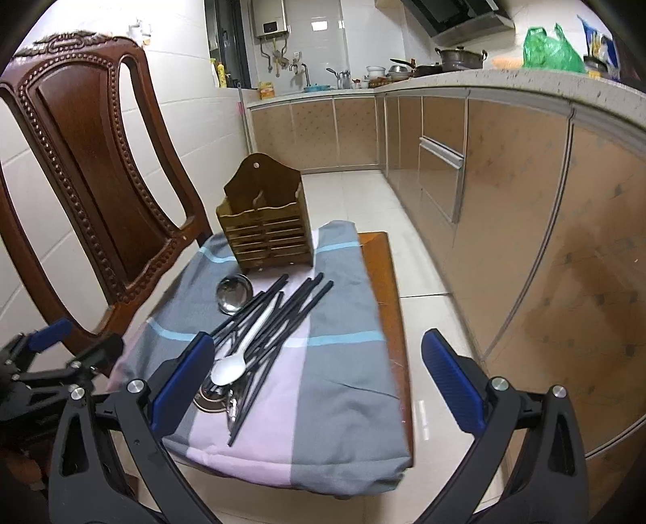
<question>What depth would a depth sensor at the camera report for point <357, 294>? Report lengths in m. Format: JSON</question>
<answer>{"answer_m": 0.363}</answer>
<question>how far away is point <248, 107> from the camera in this shot
Report lengths in m. Format: JSON</question>
<answer>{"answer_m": 1.795}</answer>
<question>the depth at point <337, 144>? Report lengths in m. Format: JSON</question>
<answer>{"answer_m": 2.097}</answer>
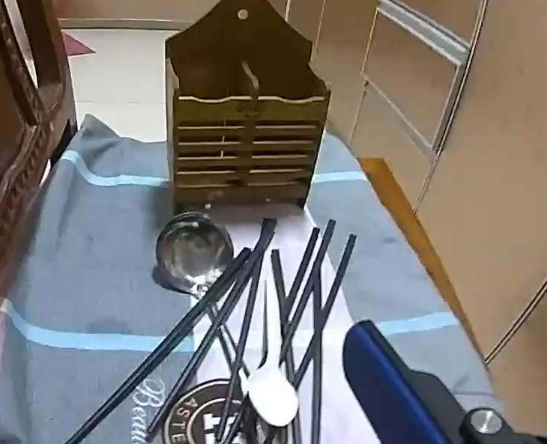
<question>What depth would a depth sensor at the camera report for point <3, 46>? Report lengths in m. Format: JSON</question>
<answer>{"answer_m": 0.285}</answer>
<question>how far away is point <407, 260> from the camera in this shot
Report lengths in m. Format: JSON</question>
<answer>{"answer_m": 0.430}</answer>
<question>the depth at point <479, 140>? Report lengths in m. Format: JSON</question>
<answer>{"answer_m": 0.828}</answer>
